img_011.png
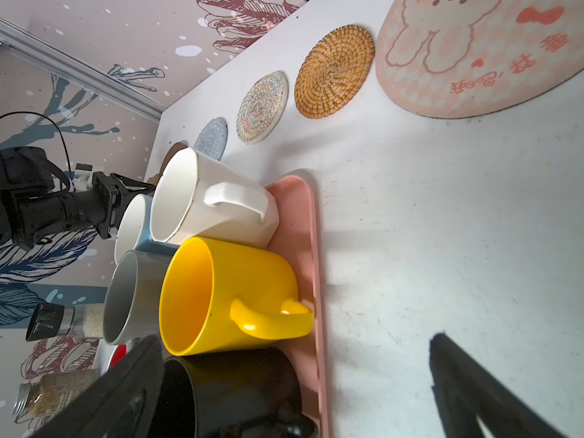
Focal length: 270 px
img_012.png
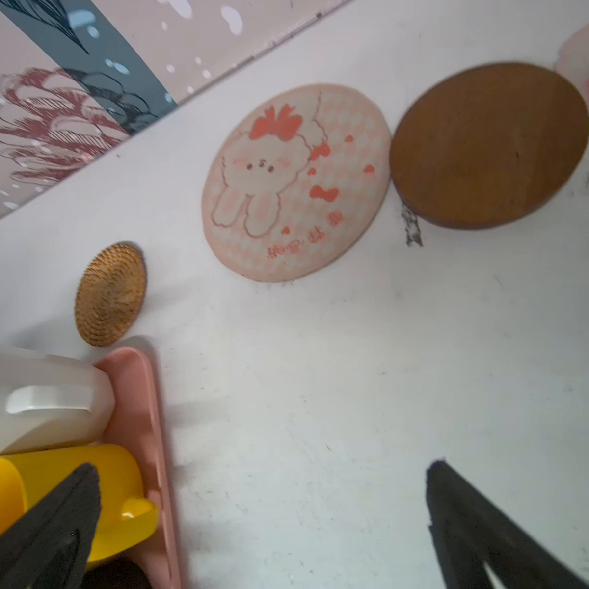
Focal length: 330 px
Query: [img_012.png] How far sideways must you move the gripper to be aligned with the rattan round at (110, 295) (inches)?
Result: left 6.4 in
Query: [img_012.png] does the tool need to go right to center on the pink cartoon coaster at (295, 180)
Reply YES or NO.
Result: YES
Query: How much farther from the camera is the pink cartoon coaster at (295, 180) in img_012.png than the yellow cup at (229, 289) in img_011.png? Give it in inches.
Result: 3.8 in
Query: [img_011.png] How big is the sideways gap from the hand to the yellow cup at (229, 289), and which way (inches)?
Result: left 1.8 in
